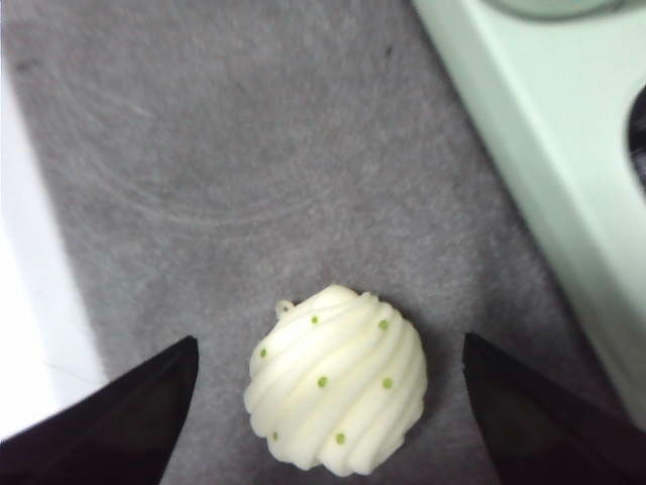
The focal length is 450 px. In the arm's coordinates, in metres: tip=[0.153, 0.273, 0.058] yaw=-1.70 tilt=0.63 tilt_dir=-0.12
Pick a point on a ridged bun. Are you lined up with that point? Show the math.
Ridged bun: at (338, 379)
Spot straight below the gripper: (334, 350)
Offset right in the image: about 0.001 m
Offset up in the image: about -0.008 m
Image right, in the arm's axes = (cos(yaw), sin(yaw)) = (cos(-1.70), sin(-1.70)) = (-0.129, -0.992)
Image up, in the arm's axes = (-sin(yaw), cos(yaw)) = (0.992, -0.129)
Move = offset right * image right + offset up * image up = 0.001 * (-0.129, -0.992) + (-0.008) * (0.992, -0.129) = (-0.008, 0.000) m
New position = tip + move = (0.153, 0.273) + (-0.008, 0.000) = (0.145, 0.273) m
Length of the move = sqrt((-0.008)^2 + 0.000^2) = 0.008 m
Lined up (within 0.02 m)? 0.008 < 0.02, so yes
